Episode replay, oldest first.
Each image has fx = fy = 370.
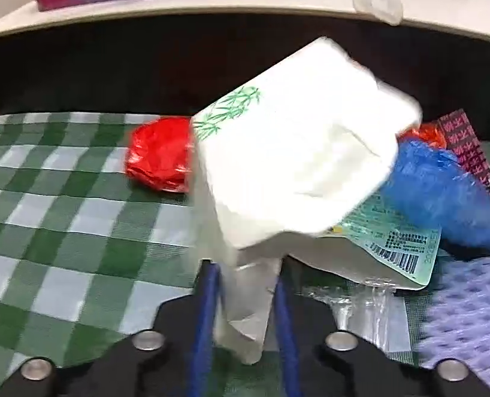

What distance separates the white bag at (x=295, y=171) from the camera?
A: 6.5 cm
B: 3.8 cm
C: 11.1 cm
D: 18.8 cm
C

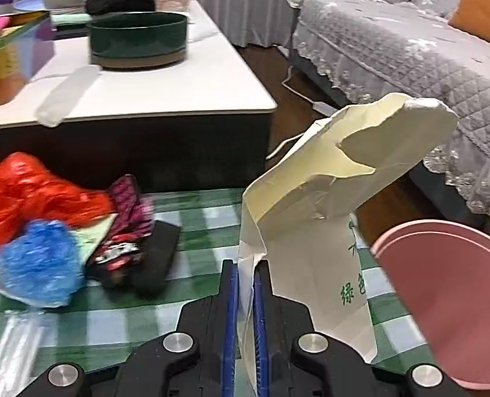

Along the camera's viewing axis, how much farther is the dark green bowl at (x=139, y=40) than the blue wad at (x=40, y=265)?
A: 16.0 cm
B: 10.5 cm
A

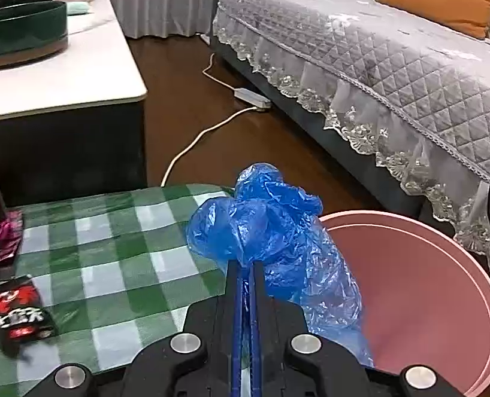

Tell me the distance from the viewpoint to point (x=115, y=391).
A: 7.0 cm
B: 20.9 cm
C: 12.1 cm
A

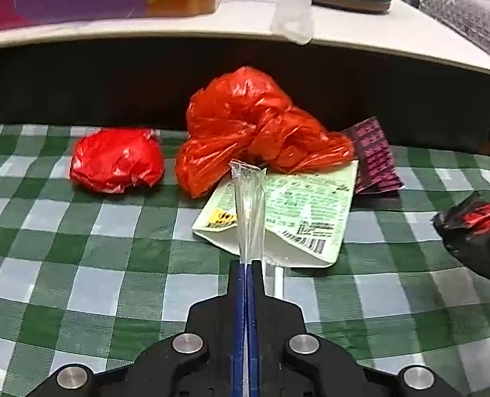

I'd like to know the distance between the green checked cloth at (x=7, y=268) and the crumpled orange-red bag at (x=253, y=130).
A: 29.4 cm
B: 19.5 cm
B

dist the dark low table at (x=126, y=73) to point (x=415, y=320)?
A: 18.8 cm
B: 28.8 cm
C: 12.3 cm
B

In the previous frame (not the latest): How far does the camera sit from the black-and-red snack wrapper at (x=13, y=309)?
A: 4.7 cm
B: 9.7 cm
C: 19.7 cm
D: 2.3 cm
C

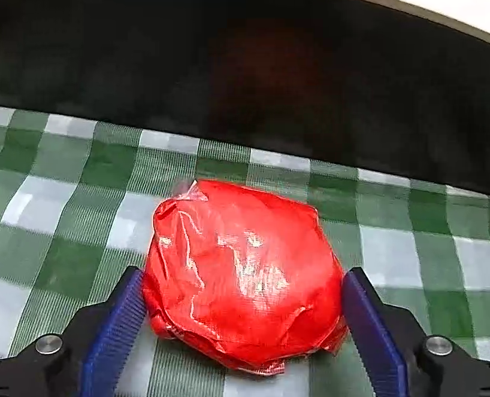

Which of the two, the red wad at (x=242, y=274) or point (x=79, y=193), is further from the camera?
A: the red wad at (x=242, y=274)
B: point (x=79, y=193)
B

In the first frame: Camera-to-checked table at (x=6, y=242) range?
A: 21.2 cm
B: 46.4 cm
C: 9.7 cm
A

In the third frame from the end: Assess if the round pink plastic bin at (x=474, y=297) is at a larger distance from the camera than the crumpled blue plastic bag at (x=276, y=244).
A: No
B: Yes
B

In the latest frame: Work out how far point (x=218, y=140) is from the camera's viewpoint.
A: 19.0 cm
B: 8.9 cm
A

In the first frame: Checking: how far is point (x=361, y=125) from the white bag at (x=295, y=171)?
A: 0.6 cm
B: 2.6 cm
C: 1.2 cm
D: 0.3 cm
B

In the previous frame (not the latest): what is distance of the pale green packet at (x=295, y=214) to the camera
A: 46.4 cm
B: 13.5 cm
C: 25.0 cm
C

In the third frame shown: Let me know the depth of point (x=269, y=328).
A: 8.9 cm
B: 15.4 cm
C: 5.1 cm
A

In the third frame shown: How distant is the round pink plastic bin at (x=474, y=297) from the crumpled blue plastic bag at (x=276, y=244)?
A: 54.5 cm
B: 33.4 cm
B

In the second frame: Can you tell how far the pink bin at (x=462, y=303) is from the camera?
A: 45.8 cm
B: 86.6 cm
A

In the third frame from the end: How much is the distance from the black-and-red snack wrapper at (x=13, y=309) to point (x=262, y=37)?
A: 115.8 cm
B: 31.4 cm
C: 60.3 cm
A

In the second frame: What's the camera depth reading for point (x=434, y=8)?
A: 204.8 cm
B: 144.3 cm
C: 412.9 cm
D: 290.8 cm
B

